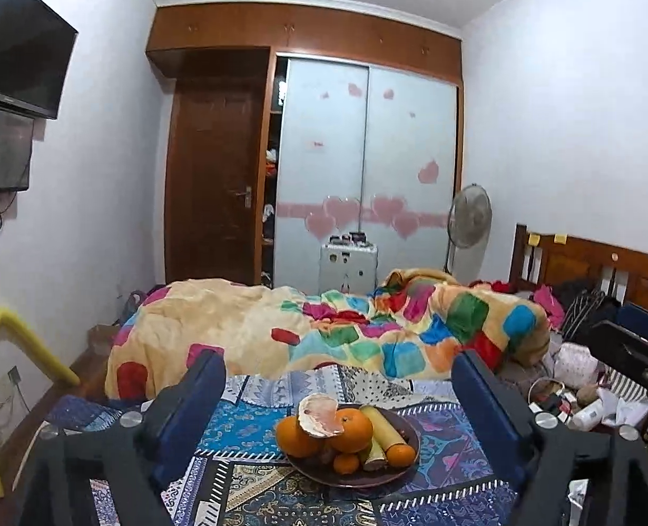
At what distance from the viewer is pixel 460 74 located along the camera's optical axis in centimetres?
224.3

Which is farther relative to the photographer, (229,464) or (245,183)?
(245,183)

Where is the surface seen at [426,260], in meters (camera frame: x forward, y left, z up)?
(2.475, -0.813, 0.018)

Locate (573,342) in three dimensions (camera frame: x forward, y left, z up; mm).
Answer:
(926, -939, -300)

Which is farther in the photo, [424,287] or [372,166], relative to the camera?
[372,166]

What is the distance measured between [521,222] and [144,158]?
2.846 metres

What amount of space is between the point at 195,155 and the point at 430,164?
2039mm

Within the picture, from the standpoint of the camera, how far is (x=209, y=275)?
112.83 inches

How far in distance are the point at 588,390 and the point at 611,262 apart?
69.8 cm

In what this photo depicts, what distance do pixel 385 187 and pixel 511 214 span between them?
95.6cm

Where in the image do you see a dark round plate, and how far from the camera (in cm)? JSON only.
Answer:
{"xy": [409, 466], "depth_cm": 35.3}

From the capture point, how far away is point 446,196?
95.80 inches

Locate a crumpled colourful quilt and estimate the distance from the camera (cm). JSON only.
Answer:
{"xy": [338, 332], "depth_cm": 97.4}

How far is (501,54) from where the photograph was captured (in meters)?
1.688

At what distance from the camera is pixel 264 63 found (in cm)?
228.7

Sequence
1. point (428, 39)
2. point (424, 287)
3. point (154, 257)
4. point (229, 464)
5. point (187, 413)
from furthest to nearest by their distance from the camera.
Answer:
point (154, 257)
point (428, 39)
point (424, 287)
point (229, 464)
point (187, 413)

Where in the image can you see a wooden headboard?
[628,274]

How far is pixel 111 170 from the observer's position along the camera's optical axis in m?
1.748

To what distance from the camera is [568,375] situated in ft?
2.712

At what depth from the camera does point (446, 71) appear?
87.52 inches
